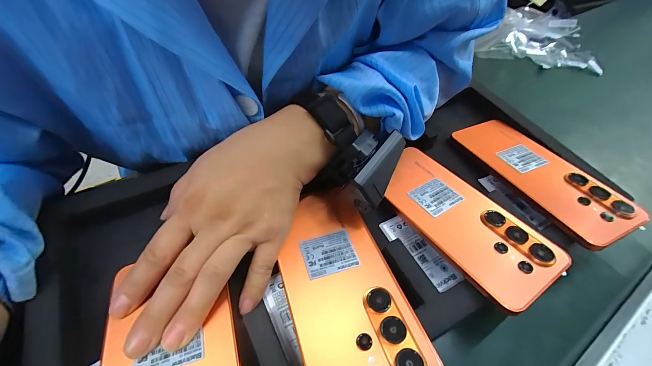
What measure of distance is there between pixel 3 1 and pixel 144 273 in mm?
166

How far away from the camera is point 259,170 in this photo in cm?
21.7

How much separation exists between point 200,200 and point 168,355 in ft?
0.314

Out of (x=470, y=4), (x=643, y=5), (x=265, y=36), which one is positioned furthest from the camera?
(x=643, y=5)

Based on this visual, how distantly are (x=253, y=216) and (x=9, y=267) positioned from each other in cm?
14.5

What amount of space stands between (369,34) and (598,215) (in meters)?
0.246

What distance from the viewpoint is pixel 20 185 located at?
205 millimetres

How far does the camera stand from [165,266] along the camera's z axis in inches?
7.96

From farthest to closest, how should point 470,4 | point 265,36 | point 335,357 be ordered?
point 470,4, point 265,36, point 335,357

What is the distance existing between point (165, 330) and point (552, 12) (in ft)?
2.303

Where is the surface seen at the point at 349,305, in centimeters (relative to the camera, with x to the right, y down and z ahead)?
(1.6, 8.3, 20.1)

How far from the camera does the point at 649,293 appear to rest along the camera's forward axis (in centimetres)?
24.2

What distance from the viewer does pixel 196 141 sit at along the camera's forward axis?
25.1 centimetres

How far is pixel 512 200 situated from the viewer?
11.40 inches

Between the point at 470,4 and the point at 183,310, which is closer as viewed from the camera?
the point at 183,310

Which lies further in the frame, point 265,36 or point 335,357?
point 265,36

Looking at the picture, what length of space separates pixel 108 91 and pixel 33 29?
46 mm

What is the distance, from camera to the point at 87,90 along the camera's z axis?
0.196 metres

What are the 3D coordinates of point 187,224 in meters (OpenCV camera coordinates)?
(-0.095, 0.029, 0.205)

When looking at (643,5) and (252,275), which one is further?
(643,5)

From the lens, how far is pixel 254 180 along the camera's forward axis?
21.4cm

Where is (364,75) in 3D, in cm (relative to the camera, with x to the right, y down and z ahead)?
(3.1, -8.7, 24.1)

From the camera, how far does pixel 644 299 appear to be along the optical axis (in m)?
0.238
